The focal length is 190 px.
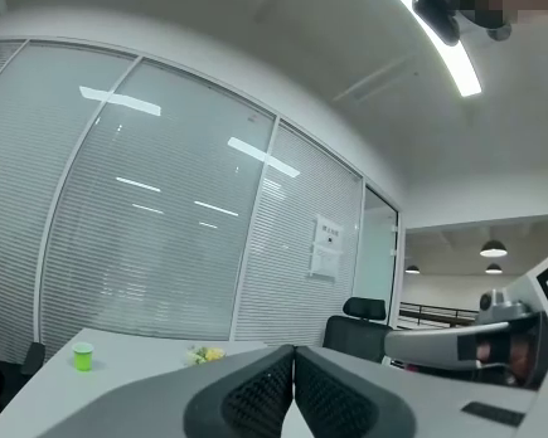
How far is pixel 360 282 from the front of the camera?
5.494ft

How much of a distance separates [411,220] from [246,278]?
2339 mm

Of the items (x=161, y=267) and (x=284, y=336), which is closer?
(x=161, y=267)

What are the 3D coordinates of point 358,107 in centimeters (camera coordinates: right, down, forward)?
(97.2, -138.2, 207.4)

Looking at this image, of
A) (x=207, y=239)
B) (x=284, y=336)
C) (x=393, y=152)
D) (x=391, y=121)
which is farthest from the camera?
(x=393, y=152)

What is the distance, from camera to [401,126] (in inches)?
89.36

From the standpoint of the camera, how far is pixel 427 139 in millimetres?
2214

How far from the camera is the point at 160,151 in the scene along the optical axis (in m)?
0.990

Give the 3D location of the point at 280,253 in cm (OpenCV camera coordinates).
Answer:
(4.1, 22.9, 124.4)

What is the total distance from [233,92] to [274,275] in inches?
51.48

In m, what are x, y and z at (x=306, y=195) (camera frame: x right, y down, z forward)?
(0.248, -0.182, 1.455)

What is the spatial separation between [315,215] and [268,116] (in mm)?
845

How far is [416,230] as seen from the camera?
7.111 ft

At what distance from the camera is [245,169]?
1229 millimetres

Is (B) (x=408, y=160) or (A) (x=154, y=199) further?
(B) (x=408, y=160)

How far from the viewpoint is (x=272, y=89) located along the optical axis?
4.859 feet

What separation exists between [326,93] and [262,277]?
1945 mm

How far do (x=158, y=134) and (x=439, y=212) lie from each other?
2.922m

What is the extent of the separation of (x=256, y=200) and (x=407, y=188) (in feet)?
7.992

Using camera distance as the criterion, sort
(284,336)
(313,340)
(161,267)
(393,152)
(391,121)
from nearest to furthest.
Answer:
(161,267) < (284,336) < (313,340) < (391,121) < (393,152)

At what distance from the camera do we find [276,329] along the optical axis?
3.649 feet

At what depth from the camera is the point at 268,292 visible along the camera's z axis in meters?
1.144

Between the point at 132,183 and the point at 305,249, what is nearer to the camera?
the point at 132,183
